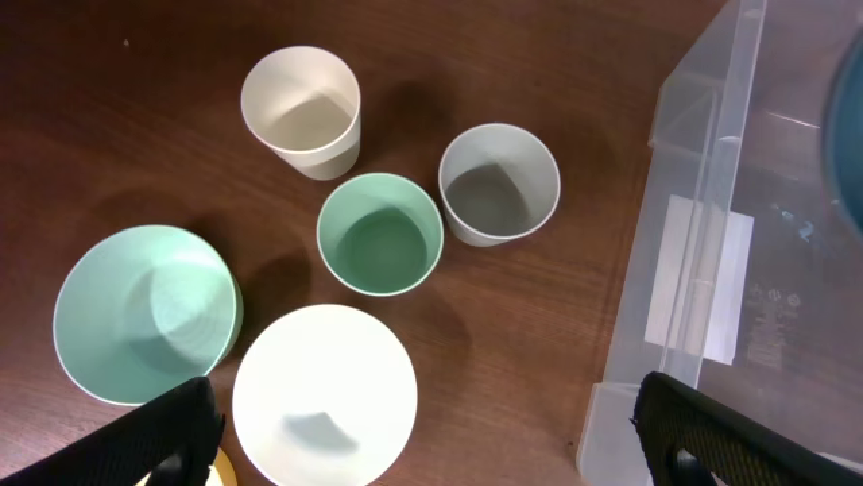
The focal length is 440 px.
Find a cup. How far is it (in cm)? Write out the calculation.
Pixel: (301, 87)
Edge pixels: (243, 112), (359, 112)
Size in the image = 359 - 243 = 116 px
Real size ~ 8.3 cm
Depth = focal length * real size / size in the image = 440 * 8.3 / 116 = 31.5 cm
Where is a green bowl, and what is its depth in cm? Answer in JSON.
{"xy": [149, 311], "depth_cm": 33.5}
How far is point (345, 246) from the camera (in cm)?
32.8
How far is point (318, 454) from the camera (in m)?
0.313
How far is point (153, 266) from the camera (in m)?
0.337
